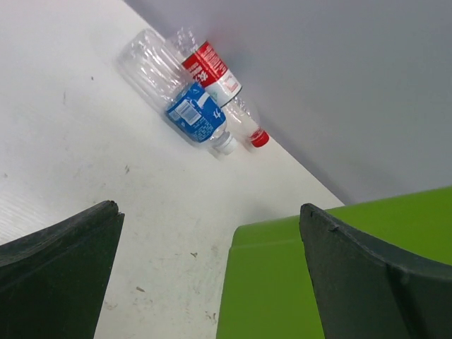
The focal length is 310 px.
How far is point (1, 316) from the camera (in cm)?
7.0
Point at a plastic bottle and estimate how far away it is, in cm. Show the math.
Pixel: (152, 70)
Edges: (130, 41), (228, 153)
Size in pixels = √((228 - 130)² + (153 - 41)²) = 149 px
Physical size ≈ 22.2 cm
Distance from the camera = focal length × physical size / size in pixels = 310 × 22.2 / 149 = 46.2 cm
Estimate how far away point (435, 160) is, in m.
0.540
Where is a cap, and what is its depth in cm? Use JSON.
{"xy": [260, 137], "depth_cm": 55.2}
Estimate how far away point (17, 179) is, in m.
0.326
